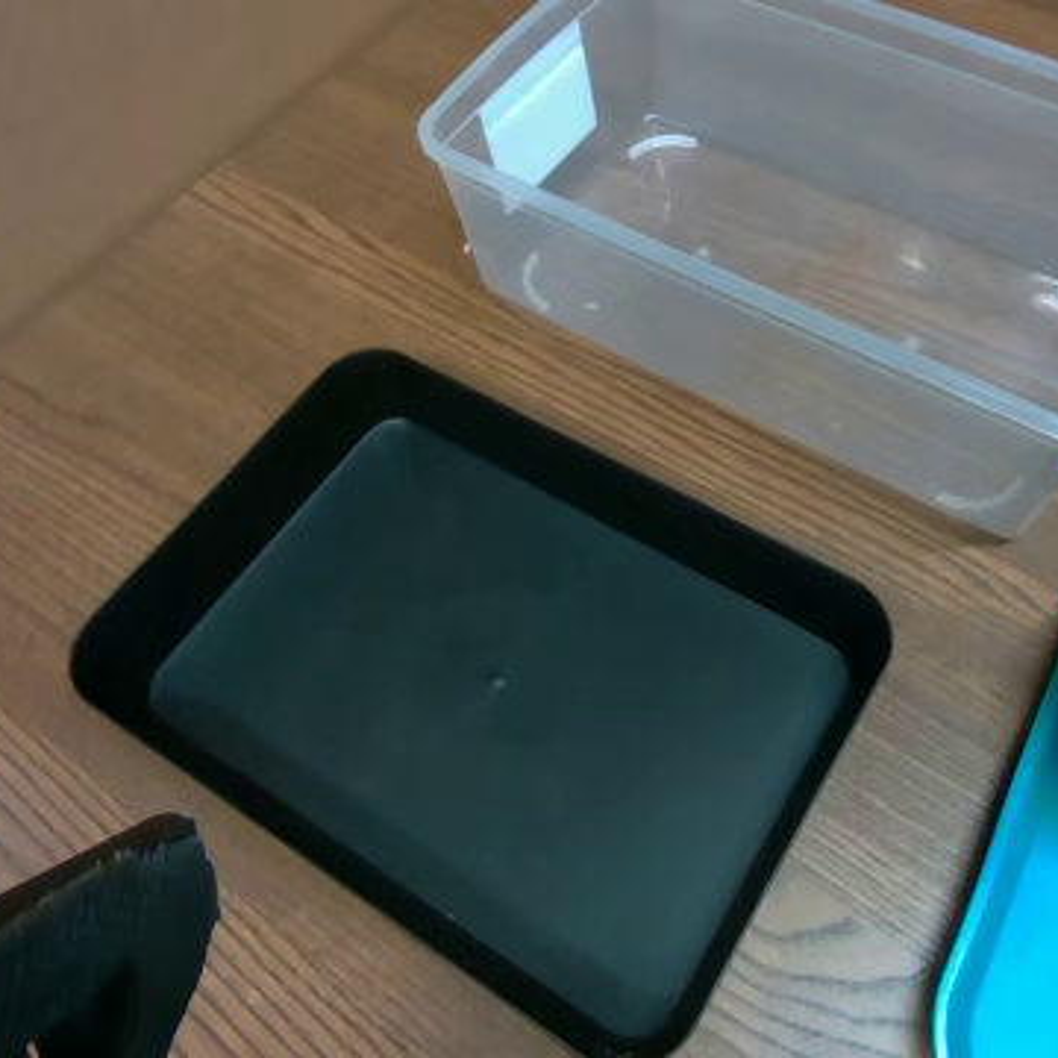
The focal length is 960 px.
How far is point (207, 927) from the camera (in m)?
0.096
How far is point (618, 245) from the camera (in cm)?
37.5
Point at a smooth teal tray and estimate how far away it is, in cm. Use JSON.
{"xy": [1033, 1000], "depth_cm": 32.5}
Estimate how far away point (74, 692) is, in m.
0.394
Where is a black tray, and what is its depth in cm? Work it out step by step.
Pixel: (504, 674)
Edges: (178, 527), (782, 850)
Span in pixels = sqrt((782 - 178)^2 + (850 - 527)^2) = 685 px
True span: about 27.2 cm
Distance = focal length * true span / span in pixels = 960 * 27.2 / 685 = 38.1 cm
